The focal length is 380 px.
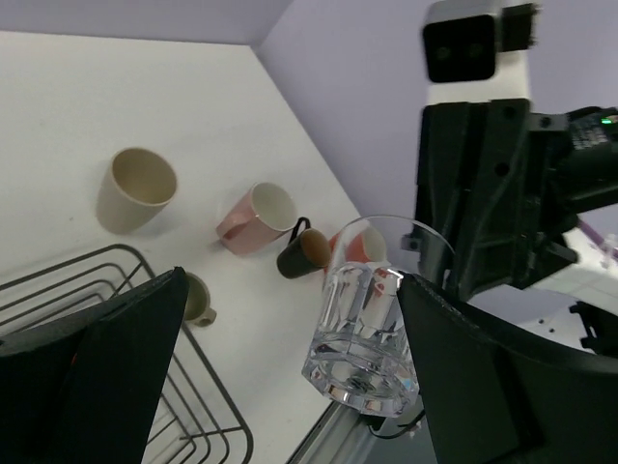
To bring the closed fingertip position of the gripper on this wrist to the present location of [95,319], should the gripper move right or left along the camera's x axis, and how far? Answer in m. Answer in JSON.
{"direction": "left", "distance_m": 0.047}

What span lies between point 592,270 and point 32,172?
61.2cm

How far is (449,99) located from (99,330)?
0.23 meters

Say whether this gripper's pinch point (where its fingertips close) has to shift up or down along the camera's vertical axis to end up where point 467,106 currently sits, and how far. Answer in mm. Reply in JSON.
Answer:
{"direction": "up", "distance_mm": 90}

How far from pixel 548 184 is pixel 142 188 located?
0.45 meters

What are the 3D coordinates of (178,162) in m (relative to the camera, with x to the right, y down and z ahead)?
(-0.207, -0.114, 0.602)

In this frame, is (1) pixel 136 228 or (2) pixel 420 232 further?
(1) pixel 136 228

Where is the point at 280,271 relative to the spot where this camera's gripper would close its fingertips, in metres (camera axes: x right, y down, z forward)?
(-0.040, 0.045, 0.496)

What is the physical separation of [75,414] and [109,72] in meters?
0.64

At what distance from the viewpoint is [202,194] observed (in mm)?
606

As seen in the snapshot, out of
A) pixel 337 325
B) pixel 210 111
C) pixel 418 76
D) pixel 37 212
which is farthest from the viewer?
pixel 418 76

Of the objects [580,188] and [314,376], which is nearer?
[314,376]

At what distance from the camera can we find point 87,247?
0.46 metres

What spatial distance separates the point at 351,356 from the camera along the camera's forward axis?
149 mm

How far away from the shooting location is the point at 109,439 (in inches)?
3.68

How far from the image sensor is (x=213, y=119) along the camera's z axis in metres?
0.70

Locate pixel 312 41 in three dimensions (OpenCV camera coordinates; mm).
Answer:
(11, -440, 855)

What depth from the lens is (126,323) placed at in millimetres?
101

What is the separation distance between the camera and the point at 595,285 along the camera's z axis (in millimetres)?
357

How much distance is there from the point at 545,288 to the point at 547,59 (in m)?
0.48

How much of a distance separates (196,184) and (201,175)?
2.2 centimetres

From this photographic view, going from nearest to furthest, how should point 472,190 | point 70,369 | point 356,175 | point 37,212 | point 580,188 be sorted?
point 70,369, point 472,190, point 580,188, point 37,212, point 356,175

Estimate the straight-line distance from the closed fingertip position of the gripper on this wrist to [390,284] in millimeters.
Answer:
42

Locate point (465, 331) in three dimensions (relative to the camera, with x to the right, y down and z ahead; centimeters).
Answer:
(3.7, 2.3, 8.9)

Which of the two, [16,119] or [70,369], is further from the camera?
[16,119]

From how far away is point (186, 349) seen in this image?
1.584 ft

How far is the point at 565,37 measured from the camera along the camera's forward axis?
0.61 m
